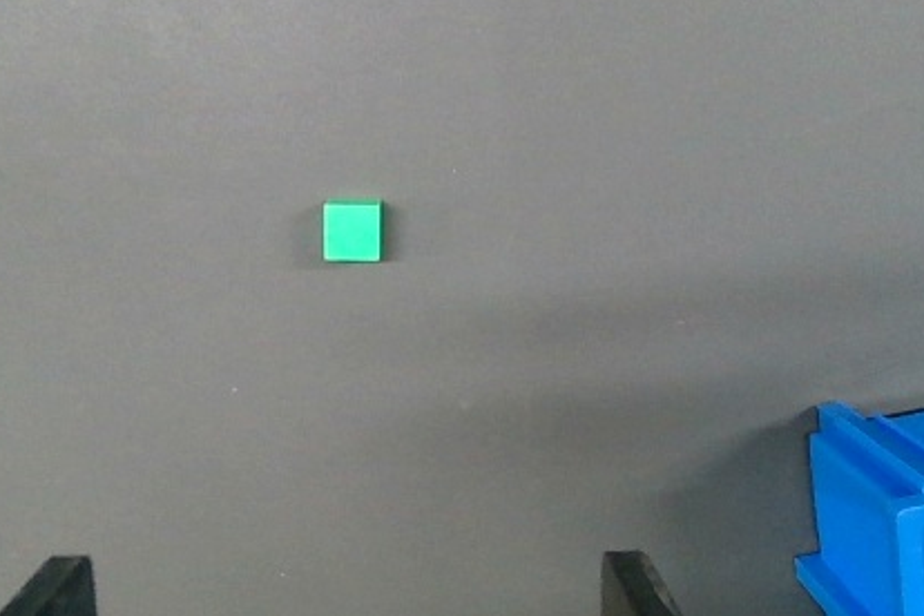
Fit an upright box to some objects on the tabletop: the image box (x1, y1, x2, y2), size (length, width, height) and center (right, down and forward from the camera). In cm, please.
1. green cube: [324, 199, 382, 263]; [3.9, 3.6, 2.2]; [-7.1, -5.1, 55.6] cm

